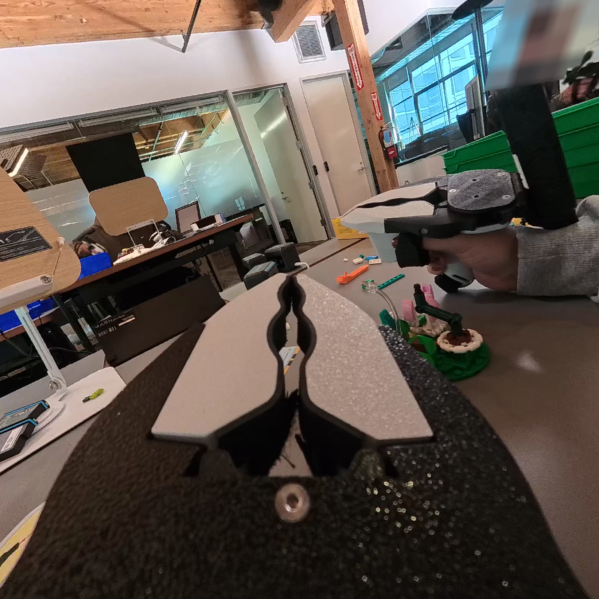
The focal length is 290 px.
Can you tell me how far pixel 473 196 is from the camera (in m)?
0.25

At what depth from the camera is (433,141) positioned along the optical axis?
485.2cm

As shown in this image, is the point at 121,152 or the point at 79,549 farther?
the point at 121,152

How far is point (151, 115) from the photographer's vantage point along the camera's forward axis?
137.83 inches

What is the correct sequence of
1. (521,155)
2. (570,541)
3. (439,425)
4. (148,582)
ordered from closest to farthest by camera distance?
1. (148,582)
2. (439,425)
3. (570,541)
4. (521,155)

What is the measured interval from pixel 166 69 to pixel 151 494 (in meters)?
4.66

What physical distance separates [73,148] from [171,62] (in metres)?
3.14

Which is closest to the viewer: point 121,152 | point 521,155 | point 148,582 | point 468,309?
point 148,582

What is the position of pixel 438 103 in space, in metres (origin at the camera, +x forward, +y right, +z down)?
(4.882, 2.261, -3.208)

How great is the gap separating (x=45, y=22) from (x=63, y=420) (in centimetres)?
435.0

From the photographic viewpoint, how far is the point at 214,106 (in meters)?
3.89

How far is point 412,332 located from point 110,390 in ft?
1.27

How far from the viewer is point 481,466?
60mm

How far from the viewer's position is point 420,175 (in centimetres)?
447.3

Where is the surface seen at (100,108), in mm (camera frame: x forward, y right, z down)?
(3146, -2188, -2106)

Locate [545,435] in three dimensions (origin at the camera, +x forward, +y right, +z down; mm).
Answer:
(156, 127, 70)

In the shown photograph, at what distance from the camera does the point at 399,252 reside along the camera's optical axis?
28.3 centimetres

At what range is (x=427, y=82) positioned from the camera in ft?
15.91

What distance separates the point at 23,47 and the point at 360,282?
14.281ft

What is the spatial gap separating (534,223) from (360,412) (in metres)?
0.27

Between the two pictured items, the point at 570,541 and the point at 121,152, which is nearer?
the point at 570,541

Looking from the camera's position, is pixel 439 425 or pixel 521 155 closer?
pixel 439 425

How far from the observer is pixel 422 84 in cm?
489.7
